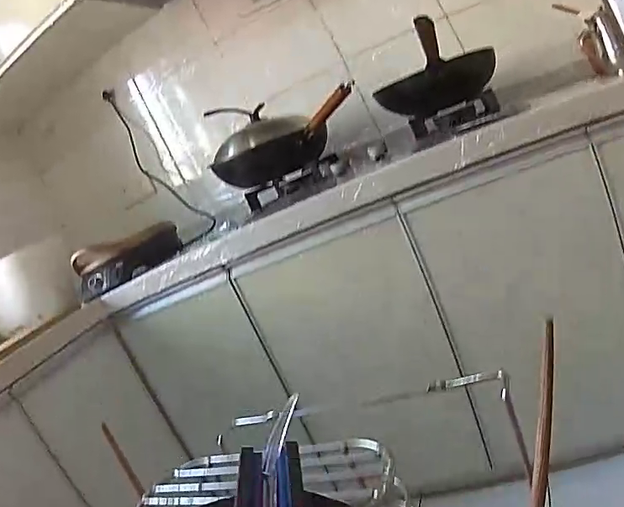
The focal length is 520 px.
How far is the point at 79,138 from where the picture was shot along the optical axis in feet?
5.874

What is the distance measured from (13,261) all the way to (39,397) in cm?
49.5

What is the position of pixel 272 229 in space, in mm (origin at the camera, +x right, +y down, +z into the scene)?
(-81, -50, 1055)

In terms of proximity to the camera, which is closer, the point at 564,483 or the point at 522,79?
the point at 564,483

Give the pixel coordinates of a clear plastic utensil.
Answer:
(282,437)

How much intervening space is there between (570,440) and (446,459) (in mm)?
298

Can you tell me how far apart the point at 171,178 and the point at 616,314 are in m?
1.416

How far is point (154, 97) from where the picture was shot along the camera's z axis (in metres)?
1.661

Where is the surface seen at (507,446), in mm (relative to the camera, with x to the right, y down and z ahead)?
(455, 423, 1062)

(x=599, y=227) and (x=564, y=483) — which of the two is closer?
(x=599, y=227)

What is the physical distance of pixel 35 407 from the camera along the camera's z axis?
959 millimetres

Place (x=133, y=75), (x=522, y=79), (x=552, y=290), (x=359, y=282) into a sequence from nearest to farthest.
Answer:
1. (x=552, y=290)
2. (x=359, y=282)
3. (x=522, y=79)
4. (x=133, y=75)

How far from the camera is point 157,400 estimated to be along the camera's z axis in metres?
1.306

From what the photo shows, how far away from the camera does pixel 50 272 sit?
1.343m

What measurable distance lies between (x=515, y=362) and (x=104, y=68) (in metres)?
1.605

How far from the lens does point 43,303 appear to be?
1.322 metres

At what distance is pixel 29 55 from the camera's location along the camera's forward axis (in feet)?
4.354

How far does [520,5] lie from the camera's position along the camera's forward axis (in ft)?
4.141
